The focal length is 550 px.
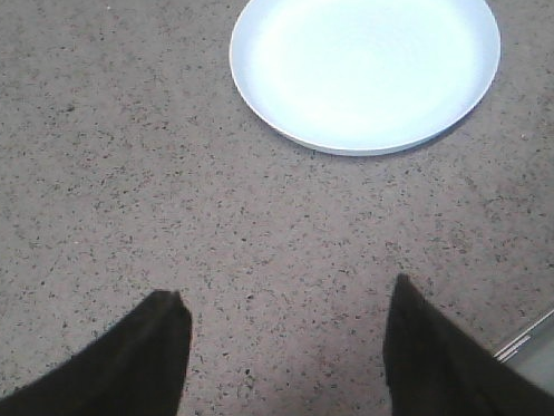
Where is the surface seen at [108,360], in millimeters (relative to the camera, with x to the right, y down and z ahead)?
(-27, 24, 88)

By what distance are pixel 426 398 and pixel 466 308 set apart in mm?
213

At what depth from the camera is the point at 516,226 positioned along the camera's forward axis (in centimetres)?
31.3

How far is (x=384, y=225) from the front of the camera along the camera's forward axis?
323 mm

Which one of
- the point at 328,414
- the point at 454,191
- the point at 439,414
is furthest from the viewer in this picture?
the point at 454,191

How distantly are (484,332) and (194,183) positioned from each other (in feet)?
0.64

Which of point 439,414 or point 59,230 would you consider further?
point 59,230

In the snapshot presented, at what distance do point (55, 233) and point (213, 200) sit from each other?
102 millimetres

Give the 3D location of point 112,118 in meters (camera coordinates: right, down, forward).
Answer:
(-0.117, -0.063, 0.390)

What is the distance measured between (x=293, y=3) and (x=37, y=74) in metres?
0.20

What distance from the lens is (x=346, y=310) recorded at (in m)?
0.30

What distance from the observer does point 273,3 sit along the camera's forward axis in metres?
0.41

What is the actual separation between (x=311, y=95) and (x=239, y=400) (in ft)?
0.67

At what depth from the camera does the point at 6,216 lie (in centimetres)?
36.1

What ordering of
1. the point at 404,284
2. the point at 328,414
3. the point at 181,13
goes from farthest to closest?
the point at 181,13
the point at 328,414
the point at 404,284

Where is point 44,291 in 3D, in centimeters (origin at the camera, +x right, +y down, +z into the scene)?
(-13.9, 5.0, 33.1)

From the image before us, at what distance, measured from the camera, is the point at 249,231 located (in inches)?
13.13

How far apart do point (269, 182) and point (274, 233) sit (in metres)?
0.04

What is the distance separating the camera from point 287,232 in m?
0.33

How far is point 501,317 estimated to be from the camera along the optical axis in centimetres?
29.0

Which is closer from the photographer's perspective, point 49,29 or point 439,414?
point 439,414

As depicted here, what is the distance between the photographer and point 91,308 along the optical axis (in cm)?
32.2

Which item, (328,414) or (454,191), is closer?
(328,414)
